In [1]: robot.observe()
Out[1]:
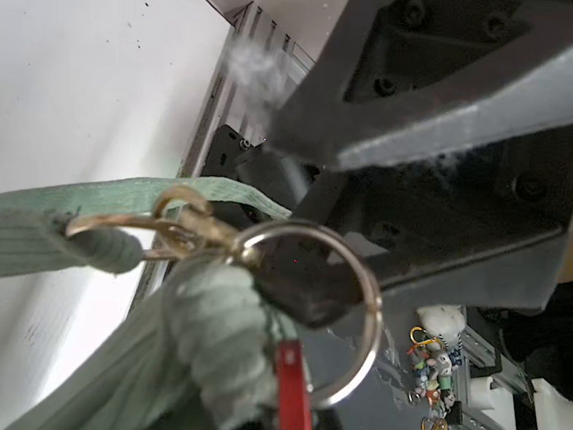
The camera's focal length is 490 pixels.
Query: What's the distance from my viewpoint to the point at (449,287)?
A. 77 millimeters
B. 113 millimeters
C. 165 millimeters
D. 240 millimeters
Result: B. 113 millimeters
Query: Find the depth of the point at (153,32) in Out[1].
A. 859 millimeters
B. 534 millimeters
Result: B. 534 millimeters
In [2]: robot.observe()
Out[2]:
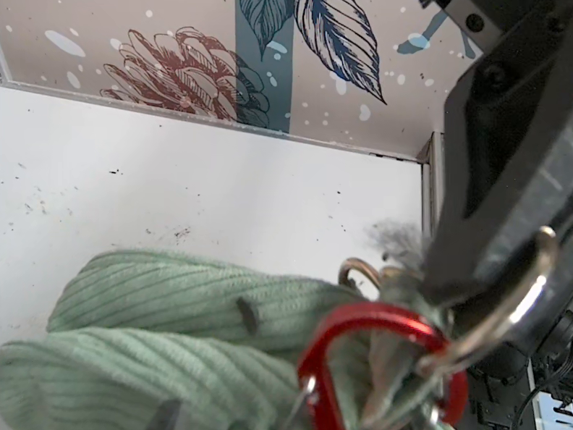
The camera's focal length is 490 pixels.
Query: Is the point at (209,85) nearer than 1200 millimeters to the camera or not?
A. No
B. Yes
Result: B. Yes
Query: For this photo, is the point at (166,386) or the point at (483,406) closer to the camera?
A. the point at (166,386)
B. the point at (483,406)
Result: A. the point at (166,386)
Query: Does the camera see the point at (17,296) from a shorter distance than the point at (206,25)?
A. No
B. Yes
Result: B. Yes
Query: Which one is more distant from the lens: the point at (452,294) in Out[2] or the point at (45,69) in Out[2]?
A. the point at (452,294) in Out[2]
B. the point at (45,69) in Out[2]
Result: B. the point at (45,69) in Out[2]
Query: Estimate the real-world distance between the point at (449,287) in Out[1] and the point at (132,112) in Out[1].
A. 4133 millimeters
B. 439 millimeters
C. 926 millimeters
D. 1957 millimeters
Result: B. 439 millimeters
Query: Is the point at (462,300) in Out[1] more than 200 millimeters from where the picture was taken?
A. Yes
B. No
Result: B. No
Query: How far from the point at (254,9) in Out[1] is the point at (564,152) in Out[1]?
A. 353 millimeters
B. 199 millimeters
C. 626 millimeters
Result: C. 626 millimeters
